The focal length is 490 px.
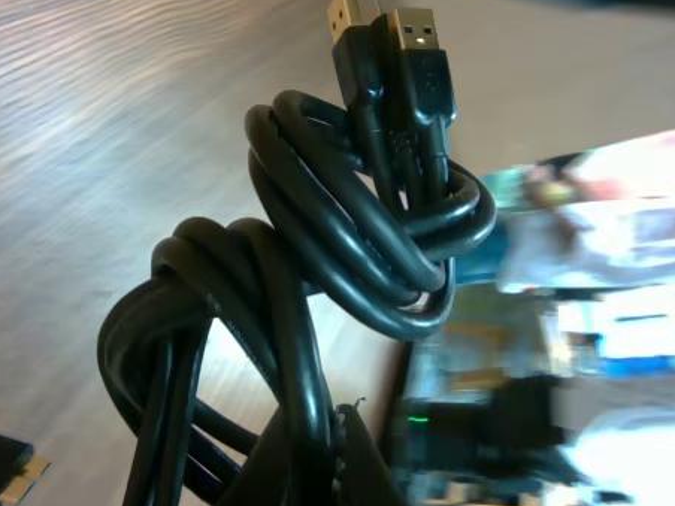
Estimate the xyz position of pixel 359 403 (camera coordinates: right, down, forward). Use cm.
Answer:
(1.9, 13.2, 42.5)

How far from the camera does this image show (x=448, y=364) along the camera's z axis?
55.2 centimetres

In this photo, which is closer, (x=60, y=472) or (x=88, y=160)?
(x=60, y=472)

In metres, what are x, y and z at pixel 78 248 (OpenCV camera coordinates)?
(-0.114, -0.002, 0.208)

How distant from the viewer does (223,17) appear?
0.32m

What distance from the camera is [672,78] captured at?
0.68 m

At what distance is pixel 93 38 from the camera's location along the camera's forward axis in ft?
0.74

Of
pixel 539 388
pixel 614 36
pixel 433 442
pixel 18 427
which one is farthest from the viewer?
pixel 614 36

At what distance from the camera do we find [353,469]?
2.58 inches

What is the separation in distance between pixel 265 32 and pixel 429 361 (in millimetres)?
357

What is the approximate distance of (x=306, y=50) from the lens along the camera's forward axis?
416mm

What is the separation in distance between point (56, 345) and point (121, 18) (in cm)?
16.6

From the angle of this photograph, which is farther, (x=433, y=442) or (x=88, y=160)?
(x=433, y=442)

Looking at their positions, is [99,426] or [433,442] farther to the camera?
[433,442]

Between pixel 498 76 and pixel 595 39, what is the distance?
13.3 cm

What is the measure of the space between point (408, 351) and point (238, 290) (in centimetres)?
47.4

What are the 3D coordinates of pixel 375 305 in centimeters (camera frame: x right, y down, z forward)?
(0.7, 1.0, 9.2)

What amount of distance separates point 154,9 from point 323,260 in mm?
245

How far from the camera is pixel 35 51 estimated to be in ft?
0.66

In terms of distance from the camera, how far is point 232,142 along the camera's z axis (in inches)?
12.24

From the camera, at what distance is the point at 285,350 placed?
81 mm

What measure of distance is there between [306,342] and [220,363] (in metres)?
0.21

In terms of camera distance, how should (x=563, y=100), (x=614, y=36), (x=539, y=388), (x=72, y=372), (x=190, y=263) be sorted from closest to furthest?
(x=190, y=263)
(x=72, y=372)
(x=539, y=388)
(x=614, y=36)
(x=563, y=100)
